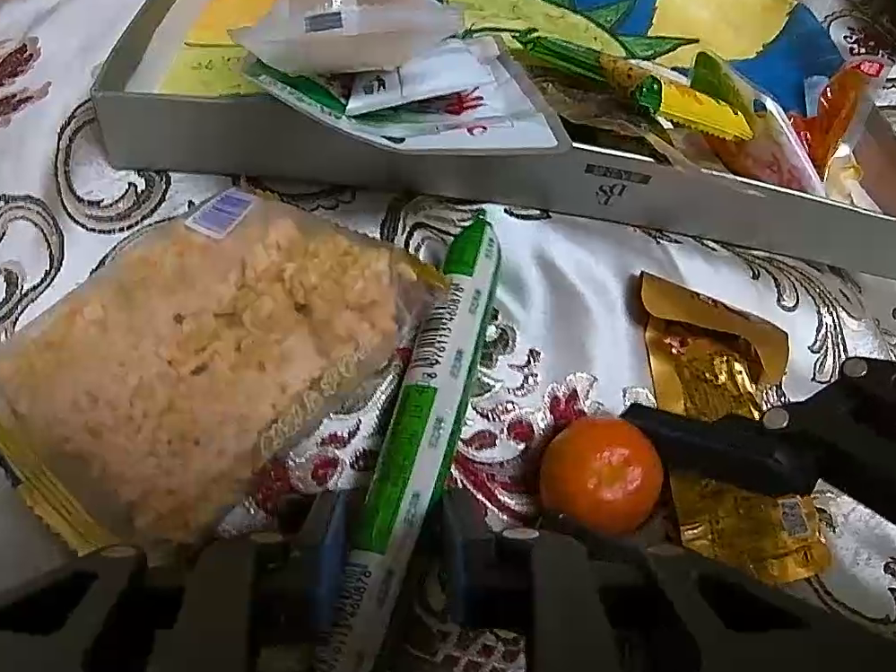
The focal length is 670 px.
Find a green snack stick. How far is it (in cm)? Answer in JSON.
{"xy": [429, 414], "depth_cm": 15.9}
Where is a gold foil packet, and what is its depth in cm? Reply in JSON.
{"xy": [717, 358], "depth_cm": 19.7}
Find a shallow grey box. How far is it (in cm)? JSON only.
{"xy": [150, 131], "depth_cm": 21.0}
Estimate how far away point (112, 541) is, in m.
0.125
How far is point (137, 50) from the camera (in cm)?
23.0
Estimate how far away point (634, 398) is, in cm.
19.6
